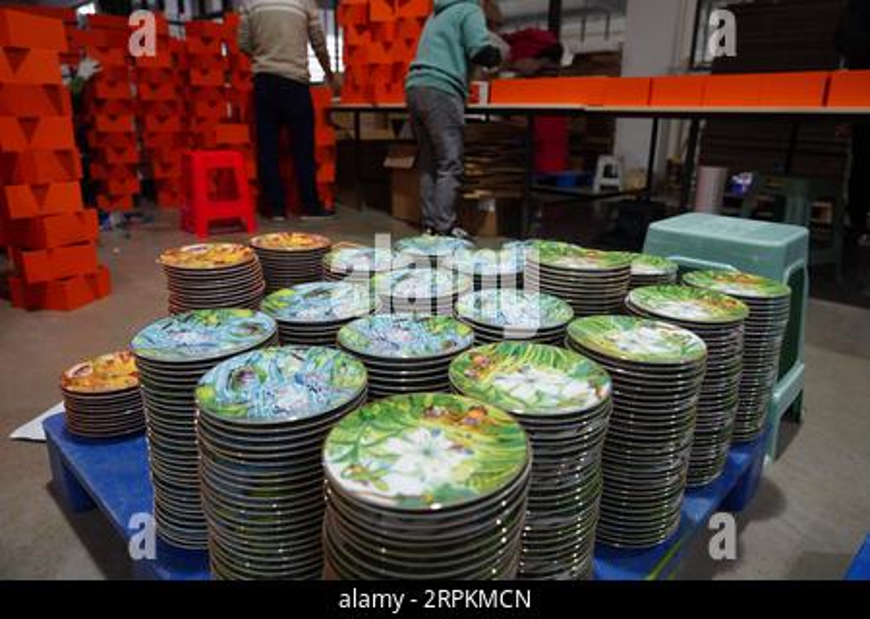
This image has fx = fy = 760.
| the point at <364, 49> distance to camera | 4.427 meters |
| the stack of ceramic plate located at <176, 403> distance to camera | 1.142 meters |
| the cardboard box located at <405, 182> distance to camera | 4.409 meters |
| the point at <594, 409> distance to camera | 1.032 meters |
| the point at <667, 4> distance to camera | 5.352 meters |
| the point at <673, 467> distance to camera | 1.189 meters |
